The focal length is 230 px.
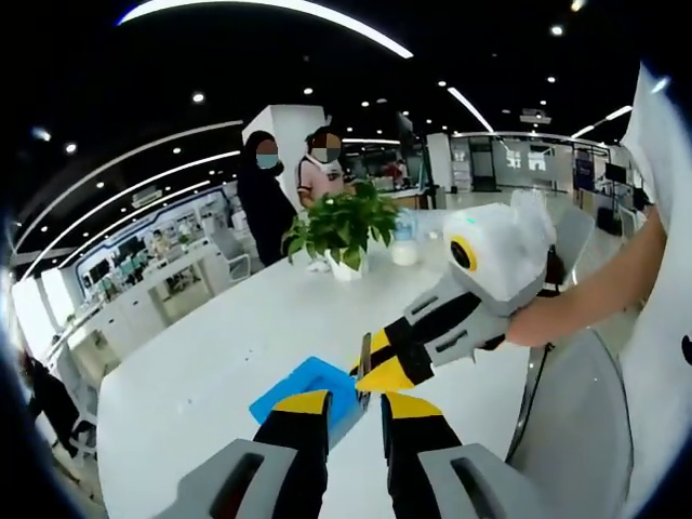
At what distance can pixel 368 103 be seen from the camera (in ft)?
11.269

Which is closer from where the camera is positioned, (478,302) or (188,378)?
(478,302)

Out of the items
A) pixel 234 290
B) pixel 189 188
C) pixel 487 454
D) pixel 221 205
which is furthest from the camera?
pixel 221 205

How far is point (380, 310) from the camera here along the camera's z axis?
2.020ft

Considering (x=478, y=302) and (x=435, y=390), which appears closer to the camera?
(x=478, y=302)

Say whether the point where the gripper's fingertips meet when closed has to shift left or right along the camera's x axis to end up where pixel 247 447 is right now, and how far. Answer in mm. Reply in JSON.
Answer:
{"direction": "left", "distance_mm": 40}

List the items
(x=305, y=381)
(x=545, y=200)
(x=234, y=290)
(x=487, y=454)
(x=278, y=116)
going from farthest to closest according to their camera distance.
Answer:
(x=278, y=116), (x=234, y=290), (x=305, y=381), (x=545, y=200), (x=487, y=454)

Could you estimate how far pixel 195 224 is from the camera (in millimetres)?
3969

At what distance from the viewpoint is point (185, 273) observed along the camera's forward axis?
343.4 centimetres

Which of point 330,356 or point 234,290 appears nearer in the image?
point 330,356

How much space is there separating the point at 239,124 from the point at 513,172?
19.830ft

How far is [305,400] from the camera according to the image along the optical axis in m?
0.090

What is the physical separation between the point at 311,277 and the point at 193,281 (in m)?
3.917

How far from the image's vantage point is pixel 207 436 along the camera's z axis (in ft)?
1.006

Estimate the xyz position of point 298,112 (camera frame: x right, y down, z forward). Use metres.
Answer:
(-0.830, -2.370, 2.542)

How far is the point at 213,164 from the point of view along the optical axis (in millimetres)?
3925

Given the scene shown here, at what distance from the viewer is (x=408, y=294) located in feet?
2.166

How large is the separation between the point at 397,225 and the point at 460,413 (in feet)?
2.084

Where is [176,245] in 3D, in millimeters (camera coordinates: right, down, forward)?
(-3434, -632, 3309)

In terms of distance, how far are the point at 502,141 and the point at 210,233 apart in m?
6.314

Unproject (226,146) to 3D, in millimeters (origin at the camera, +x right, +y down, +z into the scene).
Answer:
(-2632, -2673, 3464)

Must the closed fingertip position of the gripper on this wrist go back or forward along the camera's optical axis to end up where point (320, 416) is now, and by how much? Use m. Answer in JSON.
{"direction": "back", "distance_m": 0.036}

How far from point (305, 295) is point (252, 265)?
66.51 inches

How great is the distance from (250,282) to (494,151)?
601.9 centimetres

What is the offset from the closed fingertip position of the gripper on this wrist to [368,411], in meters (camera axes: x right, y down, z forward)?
(0.016, 0.172, 0.234)

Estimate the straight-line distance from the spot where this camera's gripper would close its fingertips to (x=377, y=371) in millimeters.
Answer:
56

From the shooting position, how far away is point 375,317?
59.6cm
